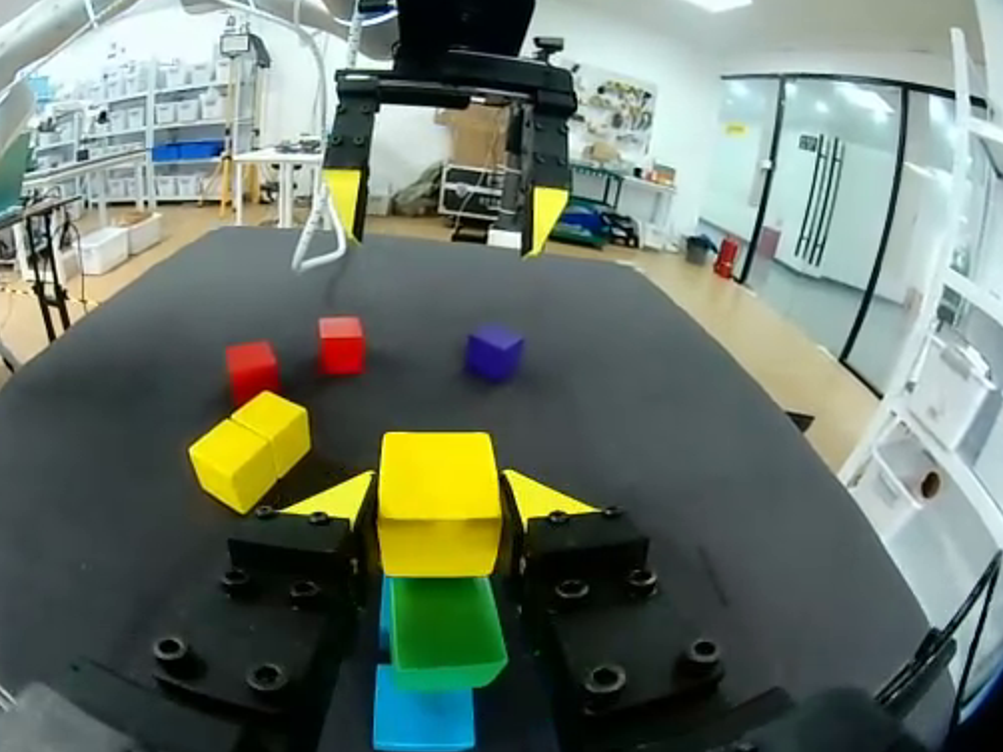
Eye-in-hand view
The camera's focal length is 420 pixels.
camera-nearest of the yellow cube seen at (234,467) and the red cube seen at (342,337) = the yellow cube
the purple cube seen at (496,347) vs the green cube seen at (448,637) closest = the green cube
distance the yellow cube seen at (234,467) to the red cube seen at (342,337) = 13 centimeters
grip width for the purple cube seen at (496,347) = 4 centimeters
